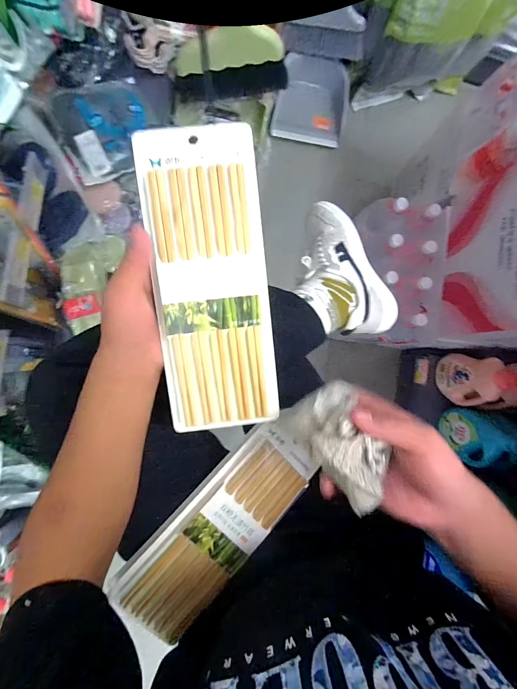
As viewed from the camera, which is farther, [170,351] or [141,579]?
[141,579]

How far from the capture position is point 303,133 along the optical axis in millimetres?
1080

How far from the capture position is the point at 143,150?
0.273 metres

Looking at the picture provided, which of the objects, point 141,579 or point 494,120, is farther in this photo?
point 494,120

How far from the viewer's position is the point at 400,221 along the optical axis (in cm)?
80.0

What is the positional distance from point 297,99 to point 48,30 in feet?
2.356

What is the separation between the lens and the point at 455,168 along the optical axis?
0.782 m

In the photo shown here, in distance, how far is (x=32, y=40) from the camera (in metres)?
0.378

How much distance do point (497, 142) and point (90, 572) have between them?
105.1 centimetres

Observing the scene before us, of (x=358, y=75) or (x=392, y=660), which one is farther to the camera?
(x=358, y=75)

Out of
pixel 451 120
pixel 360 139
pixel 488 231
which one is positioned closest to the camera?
pixel 488 231

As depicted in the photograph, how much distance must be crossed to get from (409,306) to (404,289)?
0.167 ft

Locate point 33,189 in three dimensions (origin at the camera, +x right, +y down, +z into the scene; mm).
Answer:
(-327, -225, 433)

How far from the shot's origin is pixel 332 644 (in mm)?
238

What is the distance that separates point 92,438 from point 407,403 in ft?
3.212

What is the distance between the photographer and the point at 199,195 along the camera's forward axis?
268 mm

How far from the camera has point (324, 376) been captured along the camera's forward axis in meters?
1.002

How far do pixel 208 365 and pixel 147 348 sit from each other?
0.060 metres

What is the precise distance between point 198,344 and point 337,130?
1123 mm

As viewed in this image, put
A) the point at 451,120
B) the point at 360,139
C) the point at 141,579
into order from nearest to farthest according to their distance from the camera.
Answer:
the point at 141,579 < the point at 451,120 < the point at 360,139

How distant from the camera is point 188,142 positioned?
10.85 inches

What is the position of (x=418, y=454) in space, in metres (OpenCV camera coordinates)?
(0.129, 0.089, 0.241)

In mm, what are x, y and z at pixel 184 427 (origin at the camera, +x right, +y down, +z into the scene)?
(-75, 84, 302)
